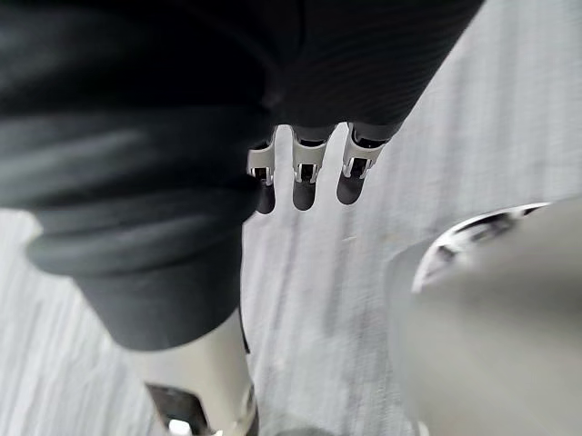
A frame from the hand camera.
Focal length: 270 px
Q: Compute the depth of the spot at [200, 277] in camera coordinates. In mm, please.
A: 63 millimetres
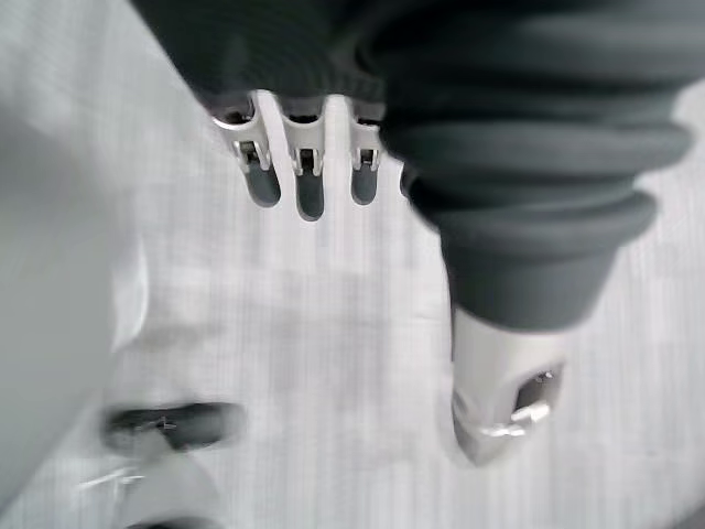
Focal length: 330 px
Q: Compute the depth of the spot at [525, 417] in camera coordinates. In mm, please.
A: 84 millimetres
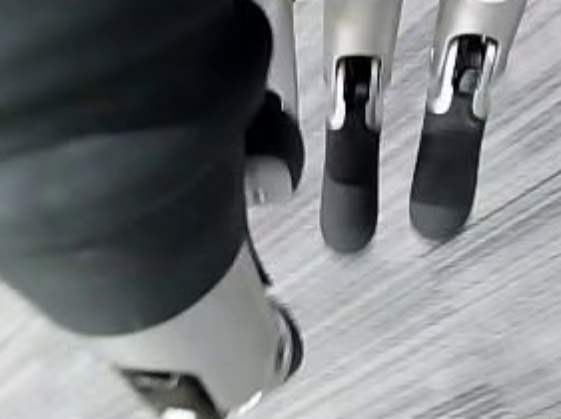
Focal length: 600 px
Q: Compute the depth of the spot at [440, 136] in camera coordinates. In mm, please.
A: 141 millimetres
